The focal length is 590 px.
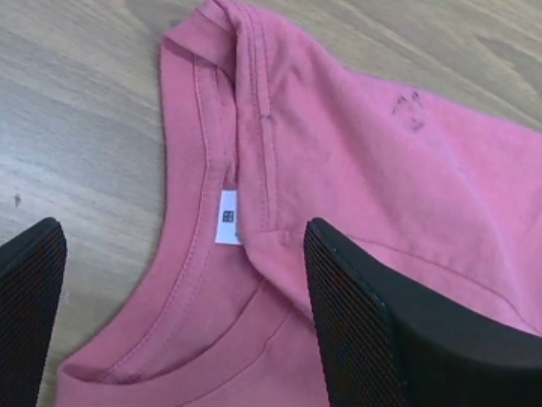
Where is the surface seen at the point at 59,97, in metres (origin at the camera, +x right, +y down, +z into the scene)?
(-0.095, -0.048, 0.255)

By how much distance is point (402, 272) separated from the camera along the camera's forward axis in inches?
12.34

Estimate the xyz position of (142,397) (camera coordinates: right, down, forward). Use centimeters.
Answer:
(-5.6, 8.4, 25.7)

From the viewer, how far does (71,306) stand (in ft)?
0.830

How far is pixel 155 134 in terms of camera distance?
272 millimetres

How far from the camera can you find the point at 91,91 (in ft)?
0.857

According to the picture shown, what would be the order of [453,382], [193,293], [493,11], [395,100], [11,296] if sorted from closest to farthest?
1. [453,382]
2. [11,296]
3. [193,293]
4. [395,100]
5. [493,11]

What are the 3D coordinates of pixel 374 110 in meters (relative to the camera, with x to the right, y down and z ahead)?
(0.049, -0.045, 0.288)

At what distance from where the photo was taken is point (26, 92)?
0.819 feet

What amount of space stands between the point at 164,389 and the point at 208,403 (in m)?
0.022

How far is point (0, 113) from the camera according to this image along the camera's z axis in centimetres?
24.5

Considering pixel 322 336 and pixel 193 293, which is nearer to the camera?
pixel 322 336

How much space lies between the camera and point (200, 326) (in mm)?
271

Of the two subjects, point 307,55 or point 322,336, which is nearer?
point 322,336

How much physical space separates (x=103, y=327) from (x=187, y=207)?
6.5 centimetres

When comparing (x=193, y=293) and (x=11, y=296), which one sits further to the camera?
(x=193, y=293)

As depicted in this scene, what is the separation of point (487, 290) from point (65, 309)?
21.4 centimetres

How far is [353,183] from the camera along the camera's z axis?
29.7 centimetres

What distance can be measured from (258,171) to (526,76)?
190 millimetres

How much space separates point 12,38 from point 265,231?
0.144 meters

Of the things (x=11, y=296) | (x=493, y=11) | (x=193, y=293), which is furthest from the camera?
(x=493, y=11)

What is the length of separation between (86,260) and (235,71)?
111 millimetres

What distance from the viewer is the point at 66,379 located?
242mm
